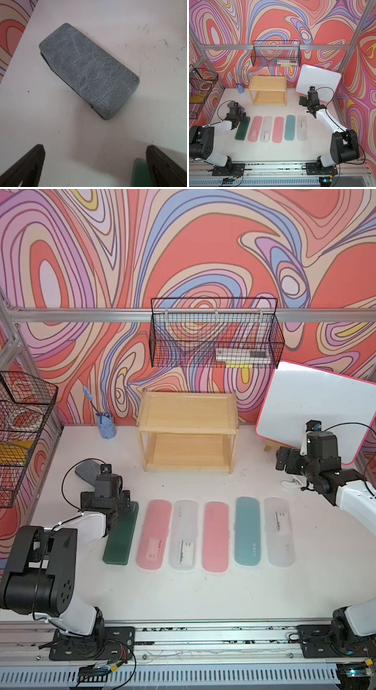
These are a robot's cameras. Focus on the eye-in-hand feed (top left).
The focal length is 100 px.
**Question:** How far from the tips of my gripper is the grey pouch at (88, 71) (m)?
**Answer:** 0.090 m away.

